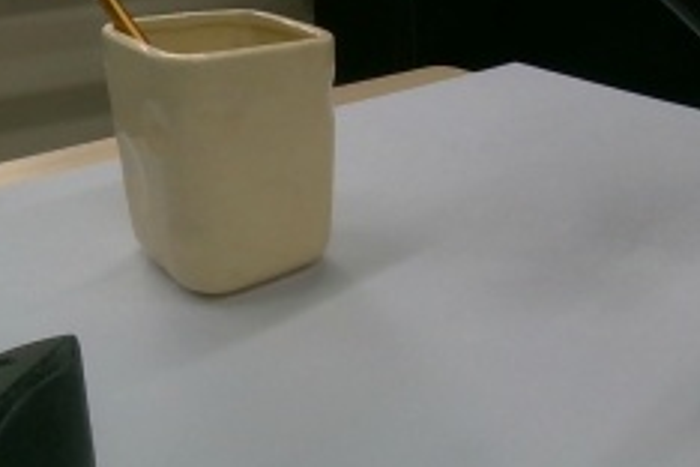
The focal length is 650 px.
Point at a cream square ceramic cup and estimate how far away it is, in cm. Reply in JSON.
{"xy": [222, 112], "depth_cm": 25.1}
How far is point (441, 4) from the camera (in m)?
1.420
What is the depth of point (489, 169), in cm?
44.2
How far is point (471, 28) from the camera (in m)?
1.379
